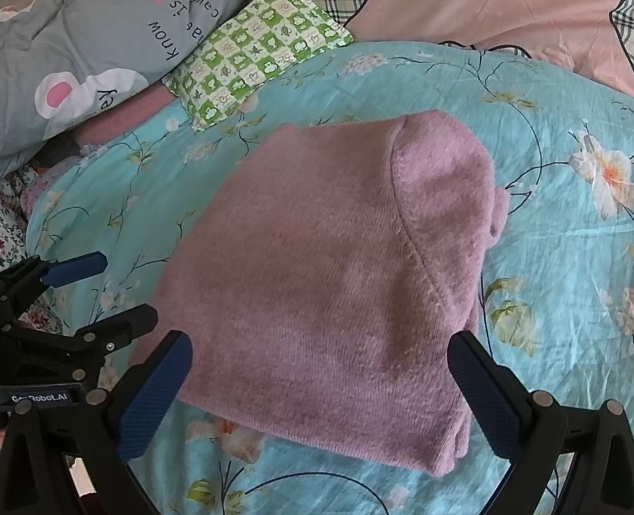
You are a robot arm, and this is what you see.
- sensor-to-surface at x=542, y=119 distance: 24.9 cm
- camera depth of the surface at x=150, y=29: 37.8 cm
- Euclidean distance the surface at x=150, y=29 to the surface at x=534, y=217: 64.2 cm
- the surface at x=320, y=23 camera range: 45.3 cm
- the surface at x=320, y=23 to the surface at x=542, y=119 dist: 43.1 cm
